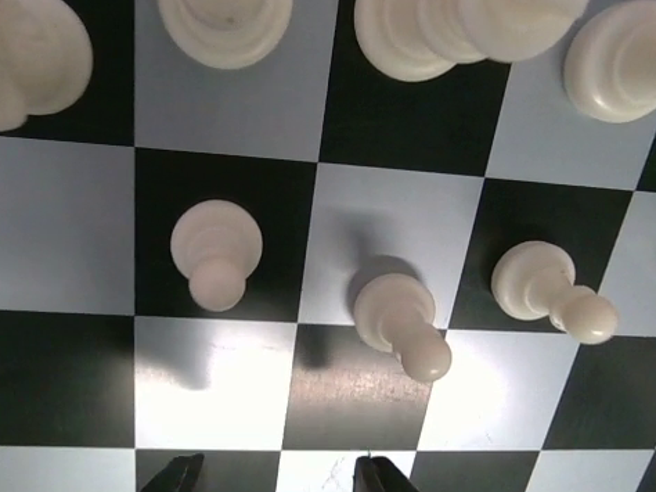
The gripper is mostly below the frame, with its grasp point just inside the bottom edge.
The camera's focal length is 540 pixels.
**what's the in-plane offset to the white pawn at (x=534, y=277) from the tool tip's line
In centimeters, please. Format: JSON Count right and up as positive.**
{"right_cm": 4.7, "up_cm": 3.2}

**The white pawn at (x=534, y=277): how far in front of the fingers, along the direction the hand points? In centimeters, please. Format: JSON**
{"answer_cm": 2.0}

